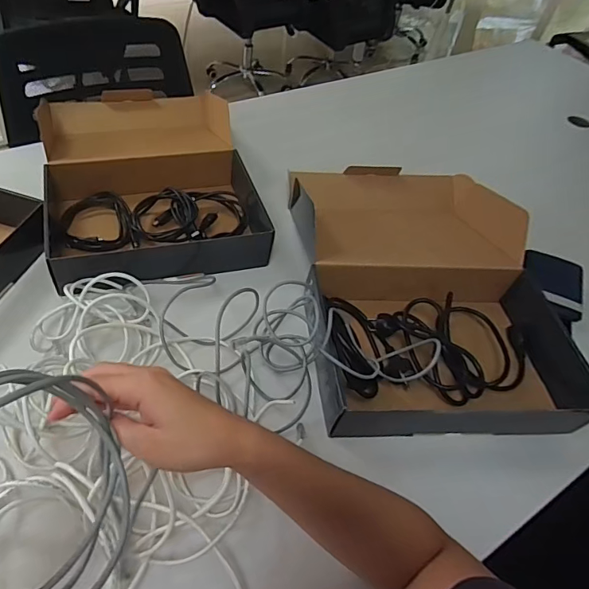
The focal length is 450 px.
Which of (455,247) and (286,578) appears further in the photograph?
(455,247)

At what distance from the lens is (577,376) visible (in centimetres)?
67.3

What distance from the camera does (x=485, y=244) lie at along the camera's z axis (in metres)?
0.815

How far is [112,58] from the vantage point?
989 mm

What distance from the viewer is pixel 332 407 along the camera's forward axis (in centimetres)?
57.9

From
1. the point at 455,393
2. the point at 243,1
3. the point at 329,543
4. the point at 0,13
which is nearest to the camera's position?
the point at 329,543

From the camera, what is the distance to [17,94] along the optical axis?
2.798 ft

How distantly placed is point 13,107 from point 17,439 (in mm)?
704

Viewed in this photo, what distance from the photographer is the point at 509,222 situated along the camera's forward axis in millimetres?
779

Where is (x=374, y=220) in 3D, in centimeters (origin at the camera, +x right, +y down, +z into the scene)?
(15.0, -14.2, 89.6)

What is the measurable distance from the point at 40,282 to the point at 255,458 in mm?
489

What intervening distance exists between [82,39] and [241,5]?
1.512 metres

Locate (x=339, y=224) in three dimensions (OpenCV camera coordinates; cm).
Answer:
(8.1, -13.3, 87.8)

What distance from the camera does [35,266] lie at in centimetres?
64.6

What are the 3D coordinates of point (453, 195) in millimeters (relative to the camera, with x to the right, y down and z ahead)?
(305, -194, 930)

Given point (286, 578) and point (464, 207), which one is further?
point (464, 207)

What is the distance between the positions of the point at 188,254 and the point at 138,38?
60.6 centimetres

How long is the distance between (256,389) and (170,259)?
0.258 meters

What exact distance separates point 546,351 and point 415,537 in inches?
16.41

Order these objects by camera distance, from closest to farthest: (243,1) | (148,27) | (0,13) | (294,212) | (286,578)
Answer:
(286,578) < (294,212) < (148,27) < (0,13) < (243,1)

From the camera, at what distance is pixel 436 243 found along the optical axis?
2.853 ft

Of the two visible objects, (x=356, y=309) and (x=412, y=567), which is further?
(x=356, y=309)

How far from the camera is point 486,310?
75.3cm
